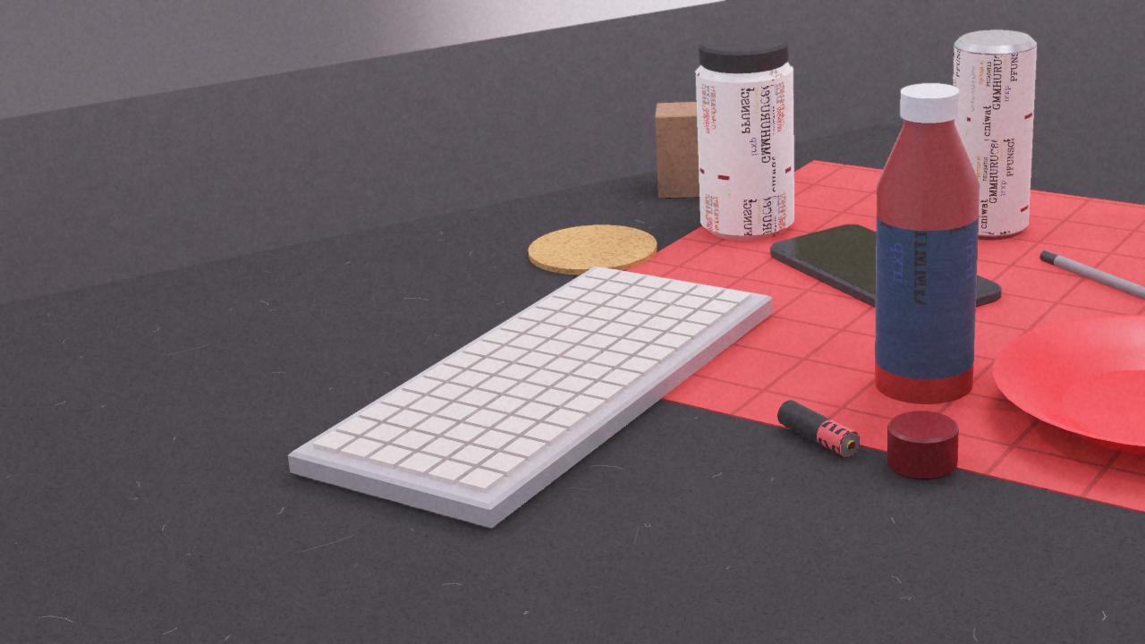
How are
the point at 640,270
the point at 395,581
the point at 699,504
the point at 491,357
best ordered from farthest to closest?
the point at 640,270 > the point at 491,357 > the point at 699,504 > the point at 395,581

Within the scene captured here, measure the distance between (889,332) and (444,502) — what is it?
10.39 inches

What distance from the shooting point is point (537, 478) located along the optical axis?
85.0 cm

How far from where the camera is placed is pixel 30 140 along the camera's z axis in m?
4.943

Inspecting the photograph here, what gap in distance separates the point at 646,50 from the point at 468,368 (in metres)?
4.653

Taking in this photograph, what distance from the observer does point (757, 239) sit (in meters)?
1.180

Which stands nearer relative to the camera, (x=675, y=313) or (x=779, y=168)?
(x=675, y=313)

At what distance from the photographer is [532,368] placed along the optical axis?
0.959 meters

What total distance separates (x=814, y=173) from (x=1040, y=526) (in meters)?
0.557

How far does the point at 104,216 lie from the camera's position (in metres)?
4.238

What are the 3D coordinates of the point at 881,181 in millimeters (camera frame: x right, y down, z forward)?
(164, -75, 902)

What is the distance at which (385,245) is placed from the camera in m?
1.219

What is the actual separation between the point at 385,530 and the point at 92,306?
40.2 cm

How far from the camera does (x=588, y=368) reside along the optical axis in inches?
37.53

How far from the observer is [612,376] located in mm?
942

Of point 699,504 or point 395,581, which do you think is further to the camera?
point 699,504

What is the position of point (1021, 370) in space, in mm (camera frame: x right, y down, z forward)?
(243, 26, 920)

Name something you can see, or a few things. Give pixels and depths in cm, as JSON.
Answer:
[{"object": "battery", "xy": [818, 428], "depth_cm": 87.9}, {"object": "can", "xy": [997, 123], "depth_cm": 111.8}]
